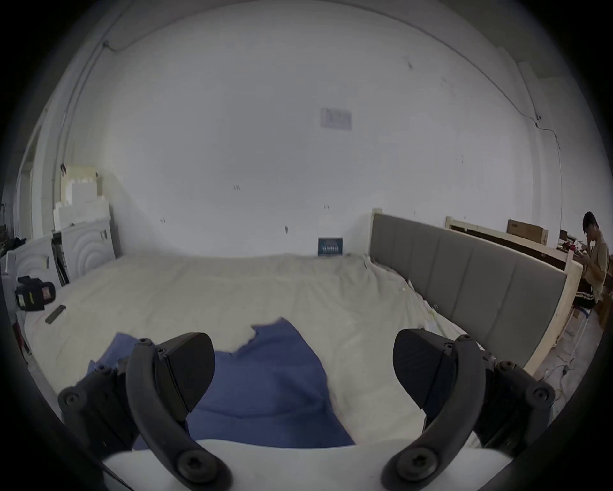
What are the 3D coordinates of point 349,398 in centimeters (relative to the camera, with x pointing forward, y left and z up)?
(29.2, -9.0, -32.5)

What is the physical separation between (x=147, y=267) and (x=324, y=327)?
3.683 feet

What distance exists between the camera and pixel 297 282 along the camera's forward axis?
822 mm

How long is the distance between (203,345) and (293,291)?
681 mm

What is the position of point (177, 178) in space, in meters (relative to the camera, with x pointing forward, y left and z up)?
(1.051, 0.951, 0.495)

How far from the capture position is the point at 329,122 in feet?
3.50

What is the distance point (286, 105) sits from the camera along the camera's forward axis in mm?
1007

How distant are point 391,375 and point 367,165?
1.24 meters

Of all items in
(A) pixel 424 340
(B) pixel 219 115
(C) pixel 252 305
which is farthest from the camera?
(B) pixel 219 115

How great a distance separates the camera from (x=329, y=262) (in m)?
1.09

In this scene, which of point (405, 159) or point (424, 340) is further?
point (405, 159)

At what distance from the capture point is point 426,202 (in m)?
1.29

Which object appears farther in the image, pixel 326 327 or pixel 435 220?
pixel 435 220

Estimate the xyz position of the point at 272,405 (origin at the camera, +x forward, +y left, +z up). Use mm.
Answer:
(273, 69, -324)

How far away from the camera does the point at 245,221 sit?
3.902 ft

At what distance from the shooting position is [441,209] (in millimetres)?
1321

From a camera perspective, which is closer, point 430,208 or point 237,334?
point 237,334

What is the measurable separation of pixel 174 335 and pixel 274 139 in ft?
3.94

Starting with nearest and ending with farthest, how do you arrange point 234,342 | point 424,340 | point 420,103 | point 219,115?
point 424,340
point 234,342
point 219,115
point 420,103

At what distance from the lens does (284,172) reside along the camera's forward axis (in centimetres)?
113.8

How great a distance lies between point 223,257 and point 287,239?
1.550ft

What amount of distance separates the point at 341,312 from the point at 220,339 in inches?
15.70

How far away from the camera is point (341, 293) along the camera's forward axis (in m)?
0.72
